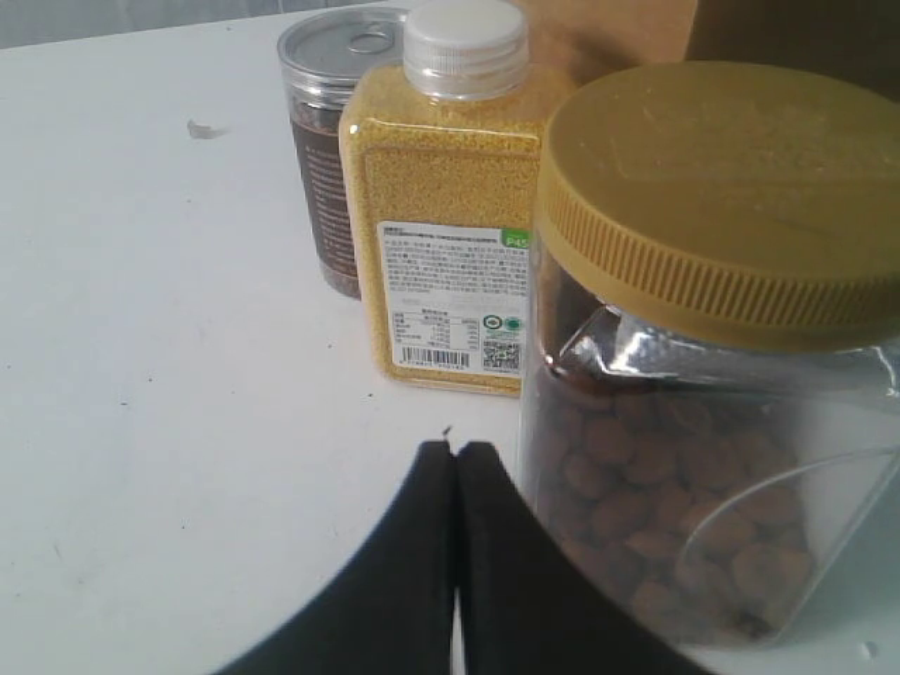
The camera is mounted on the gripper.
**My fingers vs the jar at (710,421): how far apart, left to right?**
Right by 5.6 centimetres

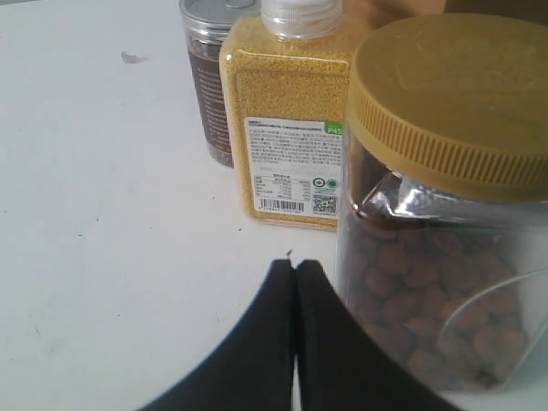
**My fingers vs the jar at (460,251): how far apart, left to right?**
Right by 5.7 centimetres

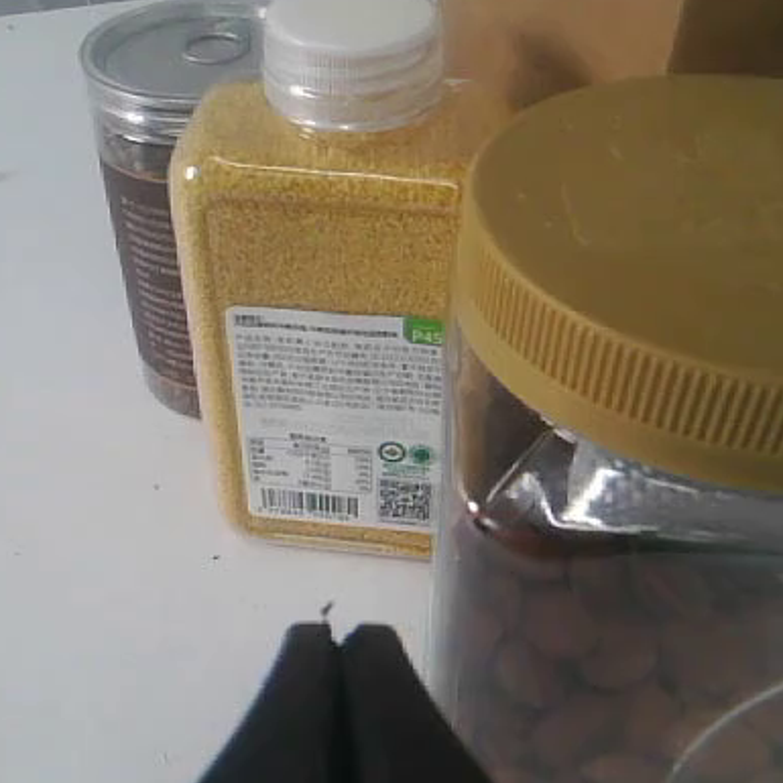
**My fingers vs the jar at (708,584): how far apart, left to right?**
Right by 5.6 centimetres

